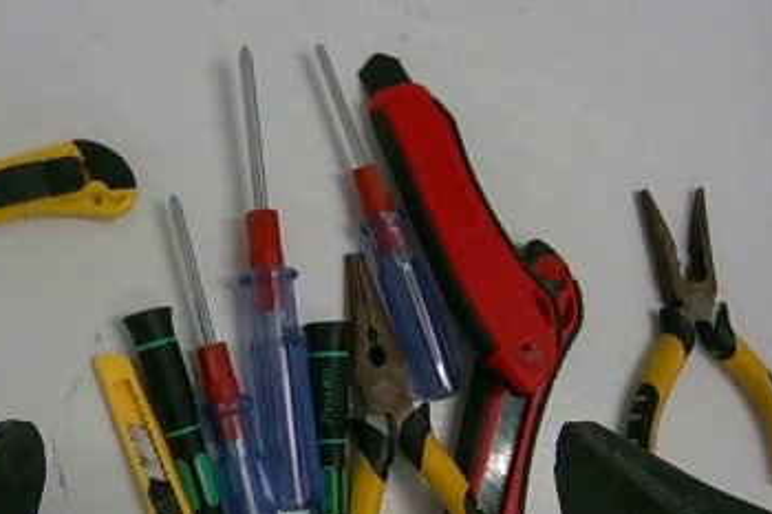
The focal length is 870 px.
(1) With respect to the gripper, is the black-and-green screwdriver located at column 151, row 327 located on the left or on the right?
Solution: left
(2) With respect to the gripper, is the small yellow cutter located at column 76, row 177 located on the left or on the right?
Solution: left
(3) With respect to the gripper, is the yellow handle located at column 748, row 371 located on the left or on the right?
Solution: right
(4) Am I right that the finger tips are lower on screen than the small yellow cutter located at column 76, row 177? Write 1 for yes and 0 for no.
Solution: 1.
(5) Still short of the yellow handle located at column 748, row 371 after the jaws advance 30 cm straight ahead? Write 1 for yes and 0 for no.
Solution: 0
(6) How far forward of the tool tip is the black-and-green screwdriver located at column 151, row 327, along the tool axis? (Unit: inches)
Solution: I'd say 4.9 in.
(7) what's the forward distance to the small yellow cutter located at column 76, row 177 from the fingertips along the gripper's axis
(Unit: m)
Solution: Something like 0.169 m.
